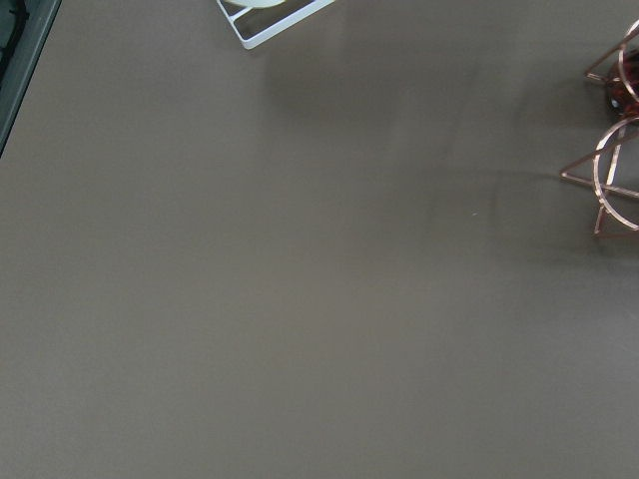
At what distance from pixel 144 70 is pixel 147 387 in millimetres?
277

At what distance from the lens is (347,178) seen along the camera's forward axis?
0.400 meters

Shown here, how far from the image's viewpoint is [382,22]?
40.9 cm

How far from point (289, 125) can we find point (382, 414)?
25.8cm

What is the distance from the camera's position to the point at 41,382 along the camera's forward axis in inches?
15.57

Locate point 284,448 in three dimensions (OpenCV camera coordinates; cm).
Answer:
(-3.0, 17.1, 38.5)

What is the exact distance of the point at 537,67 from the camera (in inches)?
15.85

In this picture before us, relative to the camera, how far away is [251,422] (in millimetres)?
388

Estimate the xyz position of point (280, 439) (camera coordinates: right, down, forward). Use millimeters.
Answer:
(-33, 164, 386)

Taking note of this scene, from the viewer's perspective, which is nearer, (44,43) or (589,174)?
(589,174)

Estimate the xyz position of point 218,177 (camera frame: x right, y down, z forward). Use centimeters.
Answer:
(-8.8, -5.7, 40.3)

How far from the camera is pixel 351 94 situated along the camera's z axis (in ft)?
1.329

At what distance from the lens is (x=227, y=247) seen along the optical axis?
399mm

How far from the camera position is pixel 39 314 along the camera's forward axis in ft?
1.311

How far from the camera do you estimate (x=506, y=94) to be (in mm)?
402

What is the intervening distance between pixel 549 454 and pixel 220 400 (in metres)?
0.275

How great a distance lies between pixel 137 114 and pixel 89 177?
6.9 cm

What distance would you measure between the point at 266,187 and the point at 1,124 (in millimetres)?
246

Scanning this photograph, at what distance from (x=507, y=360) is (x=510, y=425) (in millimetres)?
53

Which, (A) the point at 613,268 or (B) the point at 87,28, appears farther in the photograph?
(B) the point at 87,28

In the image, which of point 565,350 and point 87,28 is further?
point 87,28
